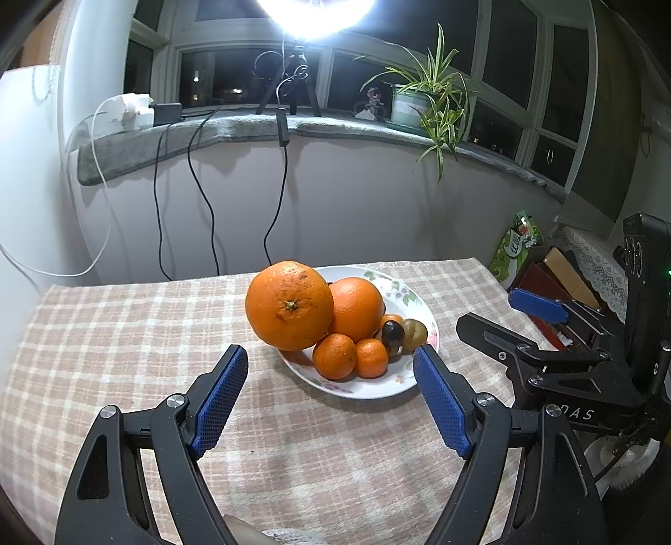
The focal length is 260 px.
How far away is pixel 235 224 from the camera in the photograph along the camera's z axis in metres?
0.475

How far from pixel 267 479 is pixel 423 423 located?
0.484 feet

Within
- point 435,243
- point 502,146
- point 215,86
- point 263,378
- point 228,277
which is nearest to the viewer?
point 263,378

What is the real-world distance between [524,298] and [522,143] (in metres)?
2.035

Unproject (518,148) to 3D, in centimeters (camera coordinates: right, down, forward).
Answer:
(140.8, -95.9, 145.2)

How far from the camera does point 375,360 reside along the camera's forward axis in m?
0.216

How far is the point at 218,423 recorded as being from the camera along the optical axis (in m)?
0.075

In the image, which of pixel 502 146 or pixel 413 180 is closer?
pixel 413 180

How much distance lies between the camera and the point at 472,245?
723mm

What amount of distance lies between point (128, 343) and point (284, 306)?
202 millimetres

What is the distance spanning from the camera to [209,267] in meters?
0.510

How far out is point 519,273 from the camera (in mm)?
694

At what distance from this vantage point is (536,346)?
0.328 ft

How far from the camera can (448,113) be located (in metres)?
0.362

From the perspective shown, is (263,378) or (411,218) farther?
(411,218)

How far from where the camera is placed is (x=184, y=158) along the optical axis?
36.2 centimetres

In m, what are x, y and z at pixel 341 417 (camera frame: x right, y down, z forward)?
(0.006, 0.128, 0.204)

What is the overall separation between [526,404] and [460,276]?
0.368 metres

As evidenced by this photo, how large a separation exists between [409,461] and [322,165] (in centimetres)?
46.7

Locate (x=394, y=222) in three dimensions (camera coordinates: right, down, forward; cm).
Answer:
(13.8, -11.7, 58.6)

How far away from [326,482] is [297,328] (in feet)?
0.419

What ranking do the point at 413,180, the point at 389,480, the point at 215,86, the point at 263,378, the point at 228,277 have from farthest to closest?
the point at 215,86 > the point at 413,180 > the point at 228,277 > the point at 263,378 > the point at 389,480

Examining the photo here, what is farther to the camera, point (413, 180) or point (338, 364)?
point (413, 180)
